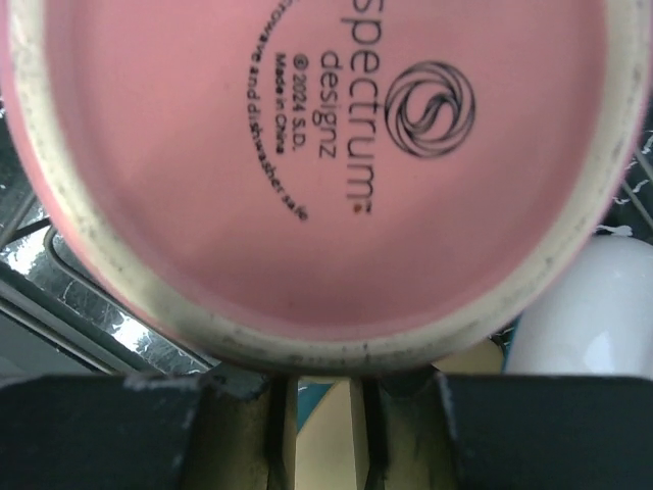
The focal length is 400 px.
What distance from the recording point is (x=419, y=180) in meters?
0.064

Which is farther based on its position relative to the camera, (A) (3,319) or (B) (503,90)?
(A) (3,319)

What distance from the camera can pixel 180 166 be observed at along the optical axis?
63 millimetres

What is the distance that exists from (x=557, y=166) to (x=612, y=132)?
0.010 m

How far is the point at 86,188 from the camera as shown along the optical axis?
6.3cm

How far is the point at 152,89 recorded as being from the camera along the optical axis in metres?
0.061

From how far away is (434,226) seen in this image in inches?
2.62

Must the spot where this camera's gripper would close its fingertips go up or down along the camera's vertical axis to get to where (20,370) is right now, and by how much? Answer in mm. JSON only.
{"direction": "down", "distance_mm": 72}

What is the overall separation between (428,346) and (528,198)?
3.1 centimetres

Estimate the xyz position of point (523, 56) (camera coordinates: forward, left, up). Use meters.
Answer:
(0.063, -0.031, 0.031)

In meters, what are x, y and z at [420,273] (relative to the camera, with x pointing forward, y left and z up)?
(0.069, -0.015, -0.004)

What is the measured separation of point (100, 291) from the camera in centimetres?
26.0

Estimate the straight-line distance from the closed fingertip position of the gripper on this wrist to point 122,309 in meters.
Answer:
0.180

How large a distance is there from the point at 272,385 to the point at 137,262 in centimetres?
3.1

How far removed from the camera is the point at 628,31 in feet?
0.208

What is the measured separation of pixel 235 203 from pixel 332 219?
16 millimetres

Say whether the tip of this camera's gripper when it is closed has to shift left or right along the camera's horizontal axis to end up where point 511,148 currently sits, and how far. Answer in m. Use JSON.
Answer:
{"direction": "right", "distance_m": 0.031}

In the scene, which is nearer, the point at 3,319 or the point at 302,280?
the point at 302,280

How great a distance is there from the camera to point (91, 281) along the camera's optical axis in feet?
0.840

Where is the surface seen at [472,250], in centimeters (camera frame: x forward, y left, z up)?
(6.8, -2.4, 0.0)

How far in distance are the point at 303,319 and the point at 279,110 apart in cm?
3.5

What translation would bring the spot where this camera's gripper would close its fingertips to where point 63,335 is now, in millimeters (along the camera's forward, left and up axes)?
(137, 191, -43)

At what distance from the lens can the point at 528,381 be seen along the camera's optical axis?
0.033 metres

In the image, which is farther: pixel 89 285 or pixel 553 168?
pixel 89 285
